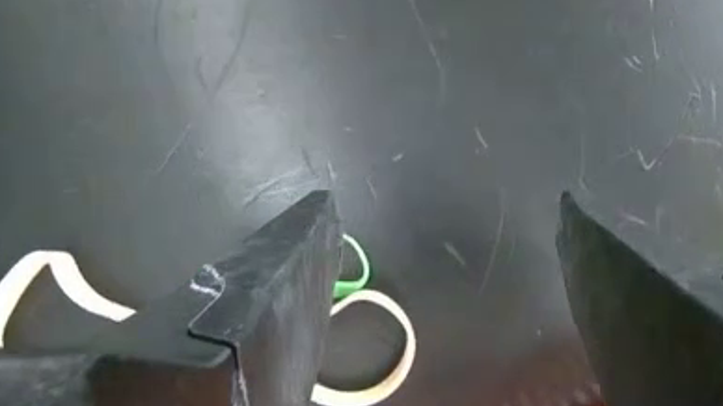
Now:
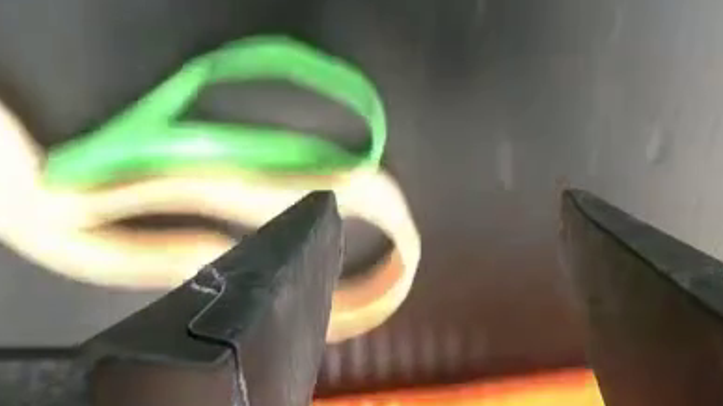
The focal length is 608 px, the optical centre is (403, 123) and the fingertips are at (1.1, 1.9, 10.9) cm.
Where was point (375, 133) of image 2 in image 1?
[364, 265]
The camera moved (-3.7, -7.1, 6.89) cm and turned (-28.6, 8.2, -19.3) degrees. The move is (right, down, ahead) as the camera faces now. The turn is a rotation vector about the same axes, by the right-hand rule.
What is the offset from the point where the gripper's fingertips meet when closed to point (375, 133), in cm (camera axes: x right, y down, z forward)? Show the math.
In image 1: (364, 265)
Lens distortion: small
Corrected for the turn = (364, 265) rotated by (28.6, -8.2, 19.3) degrees = (280, -78)
Disparity in y = -78 - 133 = -211 px
Pixels from centre = -78 - 123 = -201 px
Depth = (focal length * move down - pixels from centre * move ahead) / disparity = (608 * (-7.1) - (-201) * 6.89) / (-211) = (-4316.8 - (-1384.89)) / (-211) = -2931.91 / (-211) = 13.9 cm
Right of the camera = (x - centre x) * depth / focal length = (375 - 403) * 13.9 / 608 = -0.6 cm
Down from the camera = (y - centre y) * depth / focal length = (133 - 123) * 13.9 / 608 = 0.2 cm
Offset = (right, down, depth) - fingertips = (-0.6, 0.2, 13.9) - (1.1, 1.9, 10.9) = (-1.7, -1.7, 3.0) cm
Would the fingertips close on that exact spot? no
